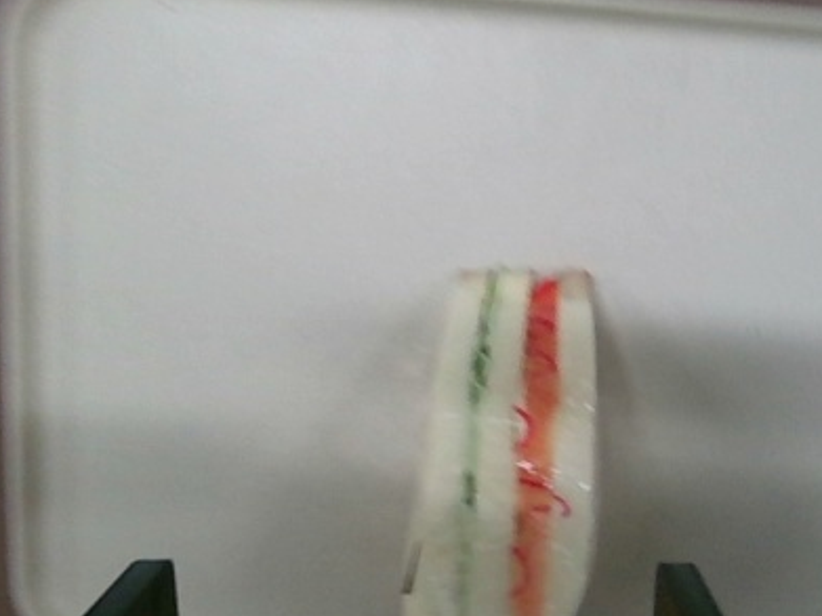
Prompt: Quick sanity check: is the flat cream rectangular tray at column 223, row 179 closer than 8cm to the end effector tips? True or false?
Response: False.

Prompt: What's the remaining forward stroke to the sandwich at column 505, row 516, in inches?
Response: About 2.7in.

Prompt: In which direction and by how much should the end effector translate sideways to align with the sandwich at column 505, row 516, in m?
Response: Right 0.019m.

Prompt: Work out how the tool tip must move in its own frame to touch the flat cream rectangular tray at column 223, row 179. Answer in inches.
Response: Left 3.1in, then up 3.1in, then forward 5.5in.

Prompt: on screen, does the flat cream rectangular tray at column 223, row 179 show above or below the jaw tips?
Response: Above.

